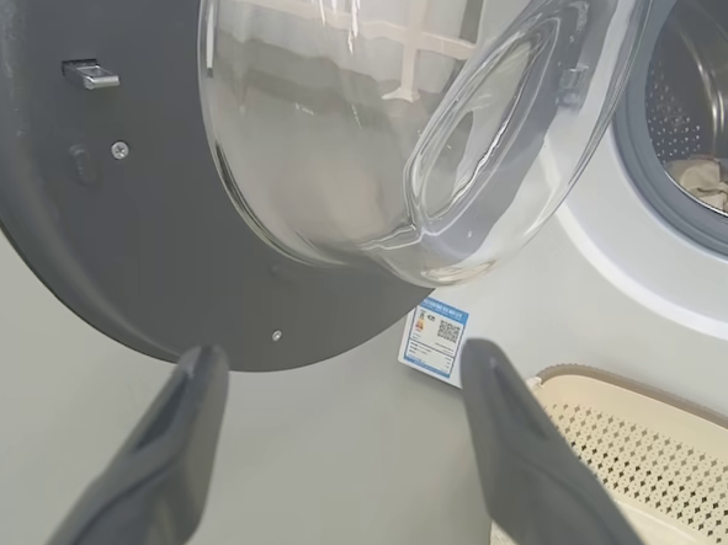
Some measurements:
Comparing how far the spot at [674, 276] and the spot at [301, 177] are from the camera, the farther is the spot at [674, 276].
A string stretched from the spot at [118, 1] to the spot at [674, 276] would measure 0.543 m.
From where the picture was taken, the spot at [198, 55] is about 0.230 m away.
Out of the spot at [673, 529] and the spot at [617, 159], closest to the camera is the spot at [617, 159].
